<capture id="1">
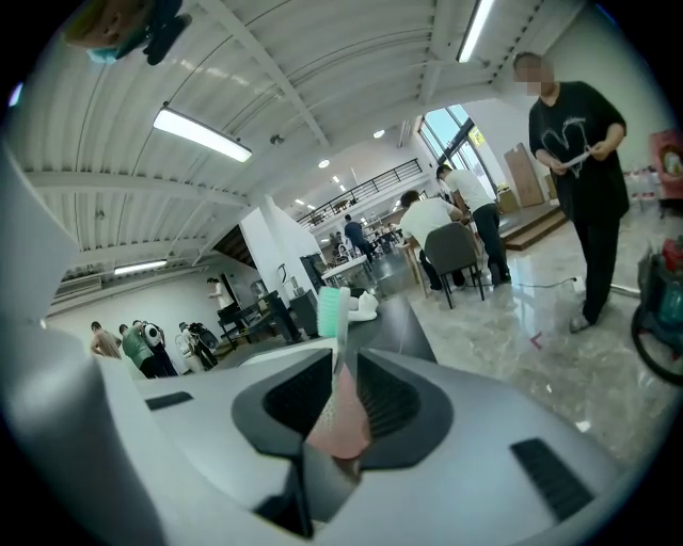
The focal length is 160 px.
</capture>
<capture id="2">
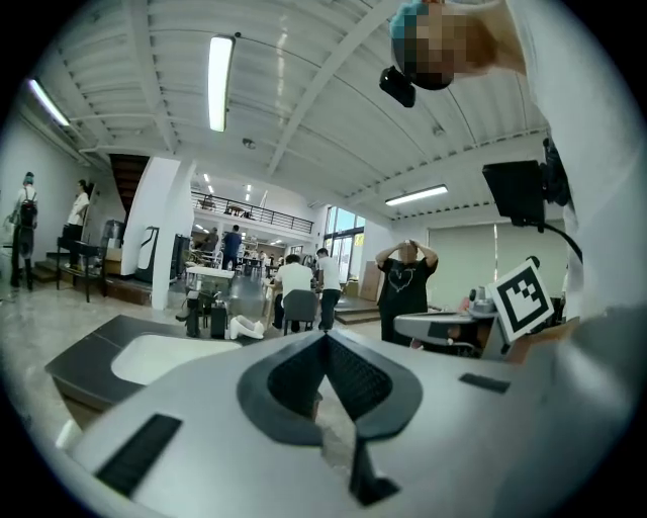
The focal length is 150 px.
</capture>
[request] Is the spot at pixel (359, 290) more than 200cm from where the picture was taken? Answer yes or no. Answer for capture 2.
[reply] yes
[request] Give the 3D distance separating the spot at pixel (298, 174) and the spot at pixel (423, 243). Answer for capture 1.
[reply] 230cm
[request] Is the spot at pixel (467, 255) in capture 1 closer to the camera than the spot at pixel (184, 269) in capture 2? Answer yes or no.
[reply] yes
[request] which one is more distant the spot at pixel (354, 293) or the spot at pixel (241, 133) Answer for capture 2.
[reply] the spot at pixel (354, 293)
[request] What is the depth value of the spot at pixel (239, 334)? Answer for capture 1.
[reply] 321cm
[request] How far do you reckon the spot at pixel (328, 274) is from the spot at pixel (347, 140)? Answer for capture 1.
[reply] 221cm
